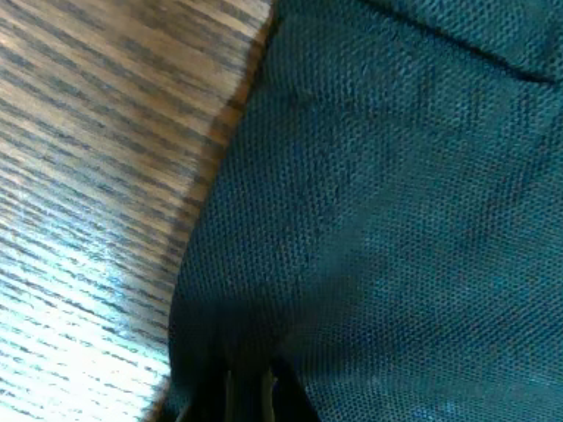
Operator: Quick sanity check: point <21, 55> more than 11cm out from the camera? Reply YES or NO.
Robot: NO.
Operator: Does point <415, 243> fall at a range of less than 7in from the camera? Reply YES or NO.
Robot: YES.
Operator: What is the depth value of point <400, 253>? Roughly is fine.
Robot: That's 9cm.
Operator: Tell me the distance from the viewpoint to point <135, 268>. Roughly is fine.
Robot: It's about 9cm away.
